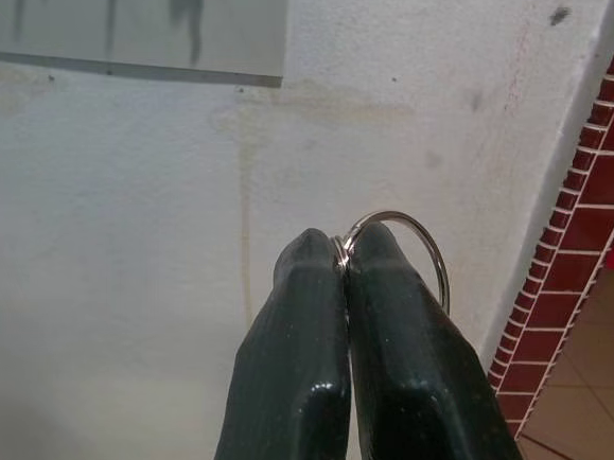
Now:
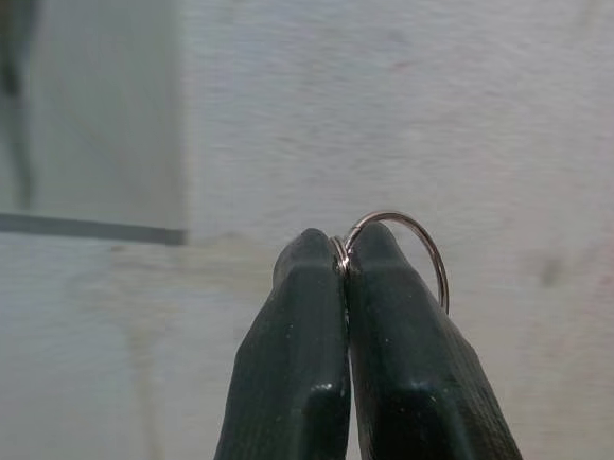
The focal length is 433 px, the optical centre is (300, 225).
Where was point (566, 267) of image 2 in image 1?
[487, 119]
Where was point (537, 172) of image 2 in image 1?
[471, 68]
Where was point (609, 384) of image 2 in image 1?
[510, 187]
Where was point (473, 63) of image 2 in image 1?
[442, 14]
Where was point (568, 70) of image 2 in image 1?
[484, 18]
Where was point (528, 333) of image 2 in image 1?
[469, 157]
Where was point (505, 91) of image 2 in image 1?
[456, 28]
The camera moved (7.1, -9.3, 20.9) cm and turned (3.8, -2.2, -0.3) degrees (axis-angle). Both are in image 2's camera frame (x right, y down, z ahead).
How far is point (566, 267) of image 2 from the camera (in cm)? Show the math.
Match in image 1: (487, 119)
Lens distortion: small
Without the rotation = (487, 119) rotated by (-3.8, 2.2, 0.3) degrees = (505, 148)
Disparity in y = 148 − 267 = -119 px
Pixels from centre = 148 − 225 = -77 px
Depth = (focal length × move down − pixels from centre × move ahead) ÷ disparity = (433 × (-9.3) − (-77) × 20.9) ÷ (-119) = (-4026.9 − (-1609.3)) ÷ (-119) = -2417.6 ÷ (-119) = 20.3 cm
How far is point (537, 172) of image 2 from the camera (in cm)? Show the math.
Match in image 1: (471, 68)
Lens distortion: small
Without the rotation = (471, 68) rotated by (-3.8, 2.2, 0.3) degrees = (487, 98)
Disparity in y = 98 − 172 = -74 px
Pixels from centre = 98 − 225 = -127 px
Depth = (focal length × move down − pixels from centre × move ahead) ÷ disparity = (433 × (-9.3) − (-127) × 20.9) ÷ (-74) = (-4026.9 − (-2654.3)) ÷ (-74) = -1372.6 ÷ (-74) = 18.5 cm
